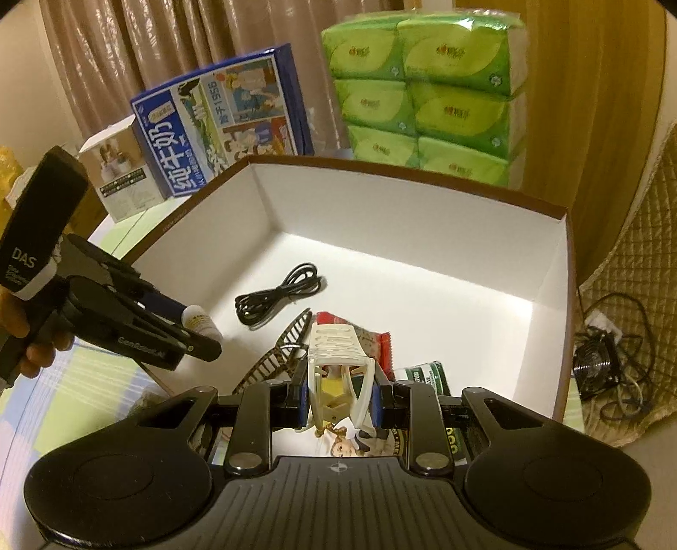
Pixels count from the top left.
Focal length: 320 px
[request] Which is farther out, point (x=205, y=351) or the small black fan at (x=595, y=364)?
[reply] The small black fan at (x=595, y=364).
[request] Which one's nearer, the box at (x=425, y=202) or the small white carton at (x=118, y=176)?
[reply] The box.
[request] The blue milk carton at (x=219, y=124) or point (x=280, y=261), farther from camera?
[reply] The blue milk carton at (x=219, y=124).
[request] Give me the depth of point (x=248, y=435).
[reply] 64 mm.
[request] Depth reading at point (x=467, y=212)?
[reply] 259 mm.
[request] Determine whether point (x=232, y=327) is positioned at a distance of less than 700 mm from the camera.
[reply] Yes.
